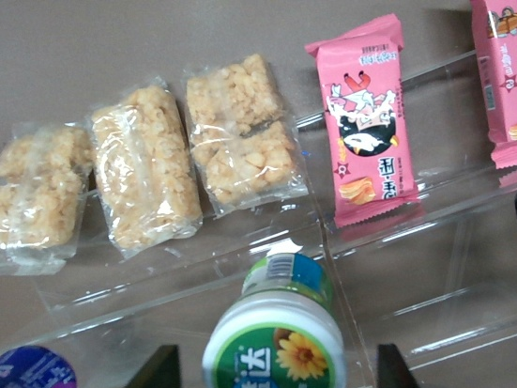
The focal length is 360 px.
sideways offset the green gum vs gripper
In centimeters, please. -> Left by 0.1 centimetres
